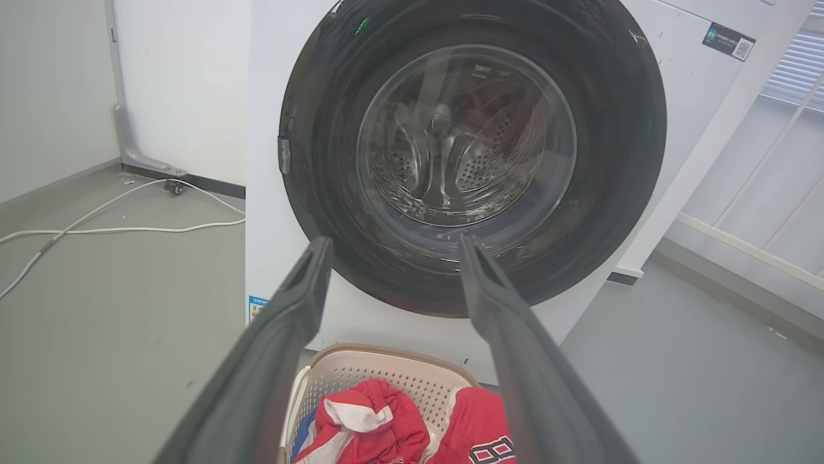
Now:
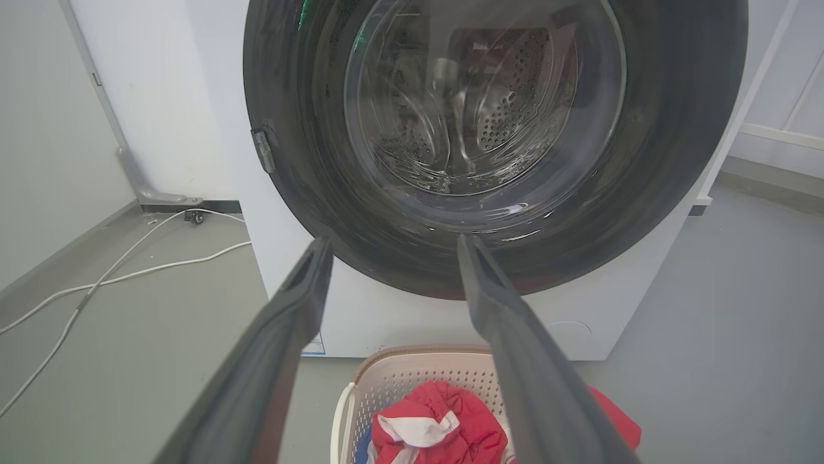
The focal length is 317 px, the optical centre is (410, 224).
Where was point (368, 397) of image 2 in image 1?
[317, 384]
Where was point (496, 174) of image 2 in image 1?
[466, 214]
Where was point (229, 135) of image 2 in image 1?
[254, 132]
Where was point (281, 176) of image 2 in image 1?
[292, 178]
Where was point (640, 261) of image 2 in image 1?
[566, 308]
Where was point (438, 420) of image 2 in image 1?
[375, 411]
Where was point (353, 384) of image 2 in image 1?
[308, 367]
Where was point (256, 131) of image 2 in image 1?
[283, 138]
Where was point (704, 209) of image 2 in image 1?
[635, 280]
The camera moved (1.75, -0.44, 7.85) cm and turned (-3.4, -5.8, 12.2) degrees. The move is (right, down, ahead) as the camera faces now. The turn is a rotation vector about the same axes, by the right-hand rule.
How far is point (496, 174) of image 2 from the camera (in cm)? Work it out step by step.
Match in image 1: (466, 214)
Lens distortion: small
Corrected for the turn = (466, 214) rotated by (3.4, 5.8, -12.2) degrees = (494, 179)
Shift in y = 179 - 174 = 5 px, too small to triangulate
Depth: about 44.1 cm
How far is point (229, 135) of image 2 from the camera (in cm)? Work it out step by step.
Match in image 1: (254, 132)
Lens distortion: small
Corrected for the turn = (254, 132) rotated by (3.4, 5.8, -12.2) degrees = (273, 147)
Shift in x = 273 - 229 = 44 px
Pixels from centre = 273 - 410 = -137 px
Depth = (focal length * move right - pixels from centre * move ahead) / shift = (317 * 1.75 - (-137) * 7.85) / 44 = (554.75 - (-1075.45)) / 44 = 1630.2 / 44 = 37.1 cm
